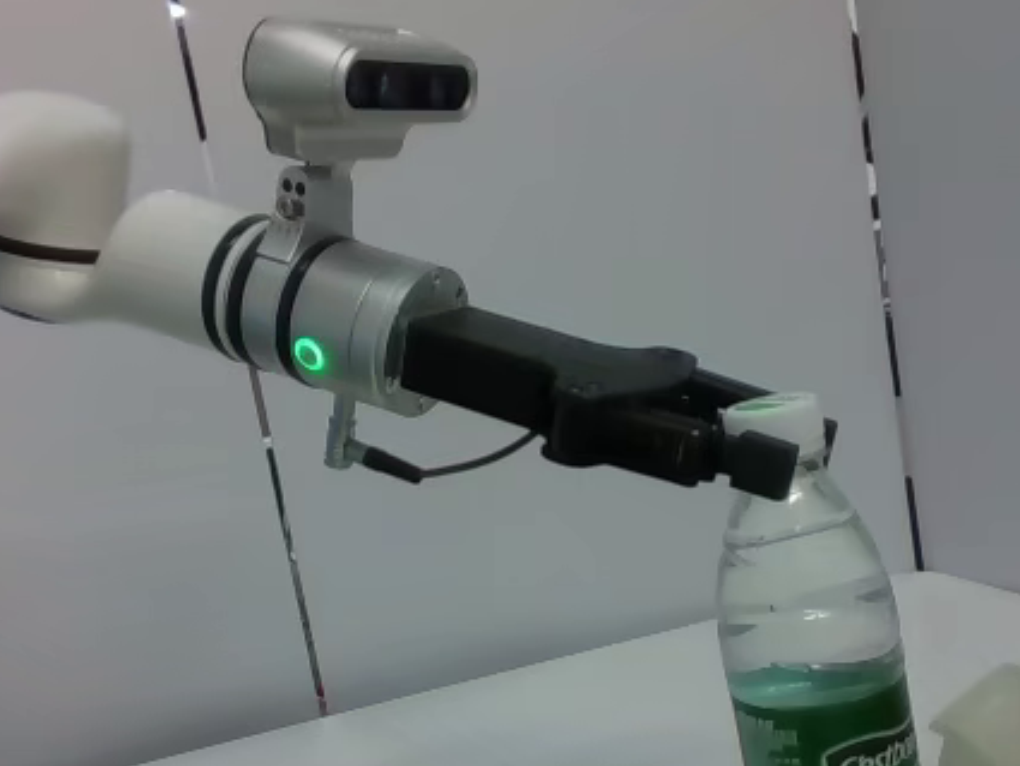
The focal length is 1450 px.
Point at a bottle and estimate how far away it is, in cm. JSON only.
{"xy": [805, 589], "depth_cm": 48.7}
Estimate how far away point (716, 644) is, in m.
0.90
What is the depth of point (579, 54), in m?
0.90
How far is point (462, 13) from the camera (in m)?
0.88
